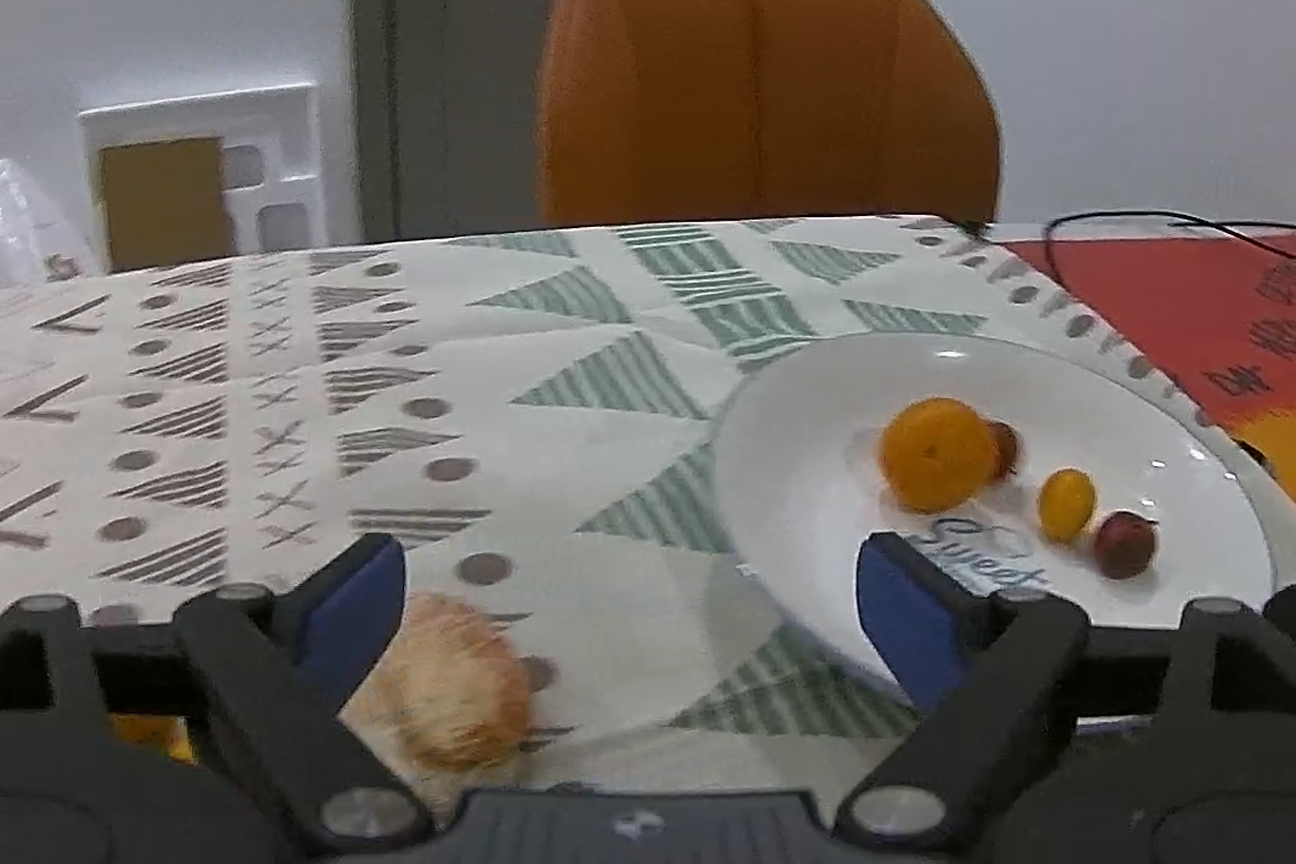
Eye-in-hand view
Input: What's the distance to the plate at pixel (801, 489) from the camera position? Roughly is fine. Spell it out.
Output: Thirty-two centimetres
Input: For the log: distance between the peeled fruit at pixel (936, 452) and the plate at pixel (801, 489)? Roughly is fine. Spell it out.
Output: Five centimetres
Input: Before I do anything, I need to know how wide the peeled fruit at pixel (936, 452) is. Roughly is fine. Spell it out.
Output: Four centimetres
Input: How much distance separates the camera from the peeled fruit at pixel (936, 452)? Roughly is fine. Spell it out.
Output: Thirty-one centimetres
